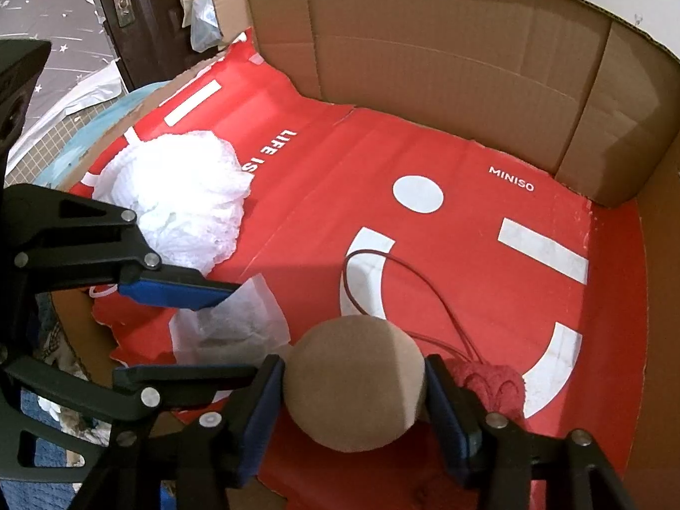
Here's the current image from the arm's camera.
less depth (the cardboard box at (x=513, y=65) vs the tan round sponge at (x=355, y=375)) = The tan round sponge
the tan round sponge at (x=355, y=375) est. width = 2.0 inches
